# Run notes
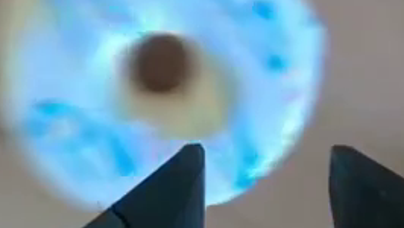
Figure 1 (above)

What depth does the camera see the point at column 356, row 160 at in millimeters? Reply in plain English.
The camera is 92mm from the point at column 356, row 160.
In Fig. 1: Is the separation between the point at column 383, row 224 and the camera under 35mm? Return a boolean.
False
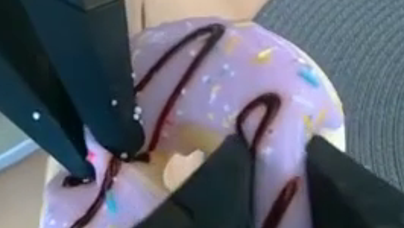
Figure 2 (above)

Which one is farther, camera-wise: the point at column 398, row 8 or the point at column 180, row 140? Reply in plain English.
It would be the point at column 398, row 8.
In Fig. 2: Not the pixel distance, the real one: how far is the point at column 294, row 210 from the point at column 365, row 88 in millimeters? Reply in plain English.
They're about 168mm apart.
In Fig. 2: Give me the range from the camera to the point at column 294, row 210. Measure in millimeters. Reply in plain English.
That's 96mm.
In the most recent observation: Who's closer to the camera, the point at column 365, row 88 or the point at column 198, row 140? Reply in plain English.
The point at column 198, row 140 is in front.
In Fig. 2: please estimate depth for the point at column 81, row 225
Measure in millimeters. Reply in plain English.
Looks like 116mm.
